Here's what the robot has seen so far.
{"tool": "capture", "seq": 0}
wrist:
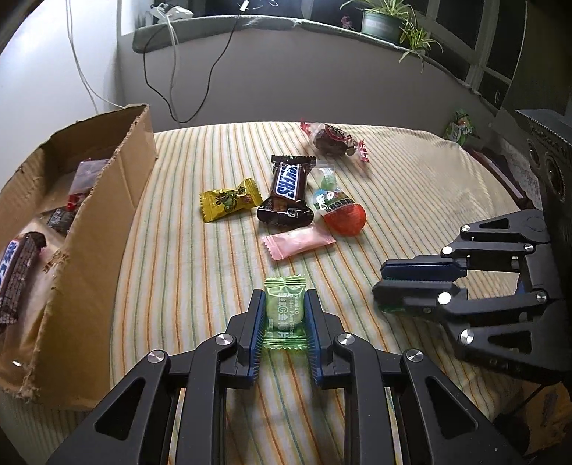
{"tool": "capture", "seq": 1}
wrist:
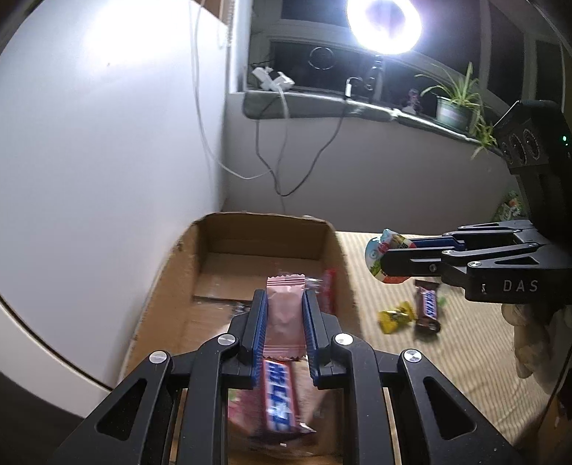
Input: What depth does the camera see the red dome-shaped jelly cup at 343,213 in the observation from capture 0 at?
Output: about 0.17 m
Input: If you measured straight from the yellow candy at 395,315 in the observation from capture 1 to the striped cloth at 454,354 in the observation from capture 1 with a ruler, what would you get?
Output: about 0.10 m
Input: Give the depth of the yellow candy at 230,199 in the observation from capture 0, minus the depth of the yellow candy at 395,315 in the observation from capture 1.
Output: -0.06 m
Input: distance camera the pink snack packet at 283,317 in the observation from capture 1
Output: about 0.11 m
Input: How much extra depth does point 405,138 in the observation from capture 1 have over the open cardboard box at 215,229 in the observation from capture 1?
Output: about 0.29 m
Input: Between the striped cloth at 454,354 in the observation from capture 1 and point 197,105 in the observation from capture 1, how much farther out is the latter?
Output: about 0.16 m
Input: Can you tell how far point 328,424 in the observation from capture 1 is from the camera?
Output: about 0.14 m
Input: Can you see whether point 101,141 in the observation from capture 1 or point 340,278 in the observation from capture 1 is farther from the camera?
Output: point 340,278 in the observation from capture 1
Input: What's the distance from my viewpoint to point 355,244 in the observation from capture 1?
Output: about 0.34 m
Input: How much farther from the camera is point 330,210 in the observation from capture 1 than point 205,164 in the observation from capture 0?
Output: 0.52 m
